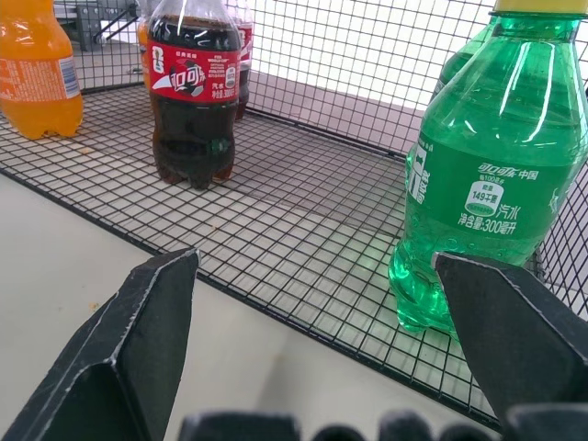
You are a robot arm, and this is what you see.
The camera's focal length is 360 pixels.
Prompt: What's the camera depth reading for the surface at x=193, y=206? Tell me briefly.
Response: About 256 millimetres from the camera.

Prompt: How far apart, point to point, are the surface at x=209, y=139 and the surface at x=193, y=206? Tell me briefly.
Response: Roughly 53 millimetres.

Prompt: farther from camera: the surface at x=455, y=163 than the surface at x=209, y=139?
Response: No

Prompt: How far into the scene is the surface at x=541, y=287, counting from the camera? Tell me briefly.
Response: Close to 73 millimetres.

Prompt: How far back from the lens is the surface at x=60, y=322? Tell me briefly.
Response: The surface at x=60, y=322 sits about 162 millimetres away.

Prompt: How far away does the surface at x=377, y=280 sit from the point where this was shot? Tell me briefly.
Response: It's roughly 220 millimetres from the lens.

